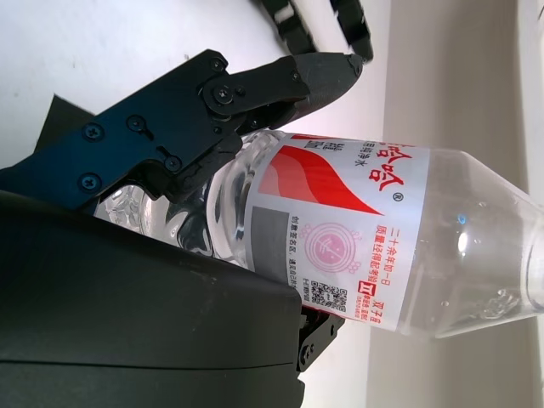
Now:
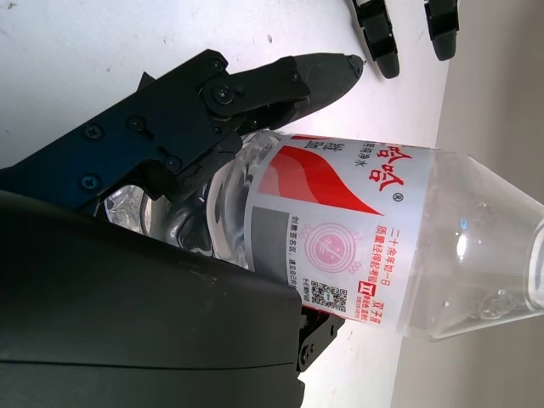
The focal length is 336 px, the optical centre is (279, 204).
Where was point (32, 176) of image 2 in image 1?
on the gripper
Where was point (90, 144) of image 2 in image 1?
on the gripper
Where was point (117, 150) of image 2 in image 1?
on the gripper
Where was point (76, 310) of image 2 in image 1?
on the gripper
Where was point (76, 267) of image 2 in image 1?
on the gripper
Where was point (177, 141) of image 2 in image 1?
on the gripper
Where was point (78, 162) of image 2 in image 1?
on the gripper
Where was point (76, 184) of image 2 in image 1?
on the gripper
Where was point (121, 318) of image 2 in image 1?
on the gripper
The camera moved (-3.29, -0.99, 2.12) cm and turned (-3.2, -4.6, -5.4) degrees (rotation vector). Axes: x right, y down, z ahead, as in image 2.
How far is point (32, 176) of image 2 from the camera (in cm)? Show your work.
Match in image 1: it moves with the camera, so can't triangulate
Depth by eye ≈ 6.3 cm
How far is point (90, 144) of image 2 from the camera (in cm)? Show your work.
Match in image 1: it moves with the camera, so can't triangulate
Depth by eye ≈ 6.9 cm
